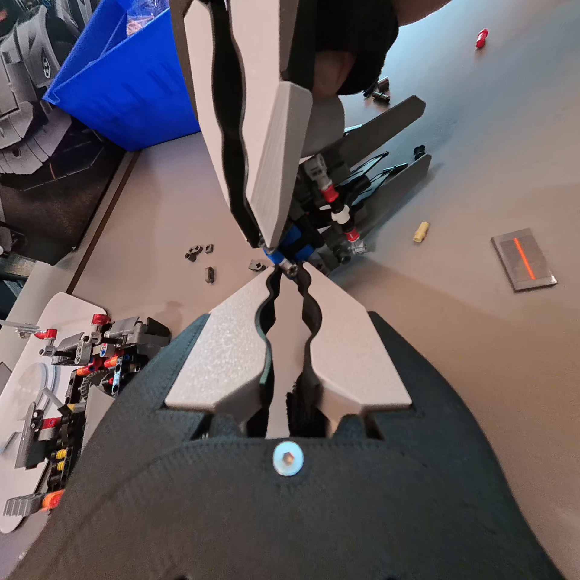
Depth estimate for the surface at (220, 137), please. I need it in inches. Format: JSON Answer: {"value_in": 4.3}
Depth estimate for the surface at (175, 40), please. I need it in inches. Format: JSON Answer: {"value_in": 4.6}
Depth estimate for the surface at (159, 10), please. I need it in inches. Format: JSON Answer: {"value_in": 13.3}
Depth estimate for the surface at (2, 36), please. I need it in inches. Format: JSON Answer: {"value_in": 11.1}
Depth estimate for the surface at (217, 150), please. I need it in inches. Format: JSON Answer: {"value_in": 4.5}
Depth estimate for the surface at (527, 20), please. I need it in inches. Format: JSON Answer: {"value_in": 6.6}
